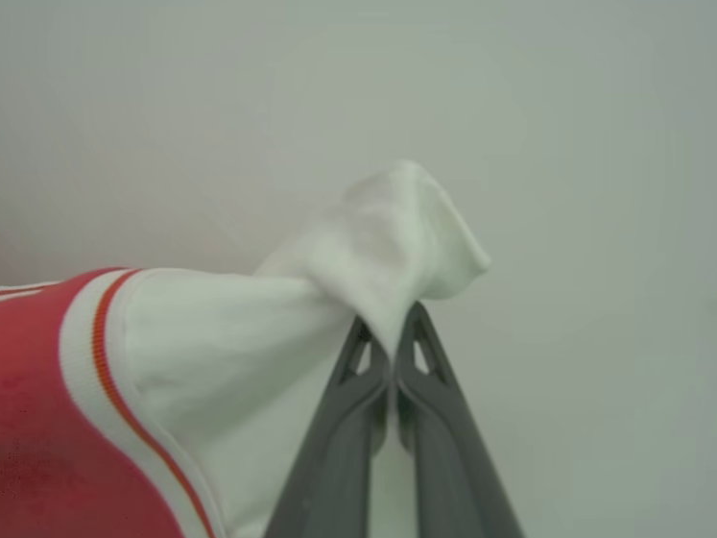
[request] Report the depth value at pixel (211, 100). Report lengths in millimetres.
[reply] Along the camera's viewing axis, pixel (211, 100) is 260 mm out.
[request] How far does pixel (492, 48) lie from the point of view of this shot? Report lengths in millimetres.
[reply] Seen from the camera, pixel (492, 48) lies at a depth of 231 mm.
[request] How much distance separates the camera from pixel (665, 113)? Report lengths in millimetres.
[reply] In this image, the depth of pixel (665, 113) is roughly 228 mm.
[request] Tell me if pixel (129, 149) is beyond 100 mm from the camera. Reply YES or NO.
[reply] YES.
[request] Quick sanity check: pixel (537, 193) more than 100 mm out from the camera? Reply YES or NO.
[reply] YES.
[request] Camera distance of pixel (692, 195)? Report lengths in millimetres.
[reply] The distance from the camera to pixel (692, 195) is 236 mm.
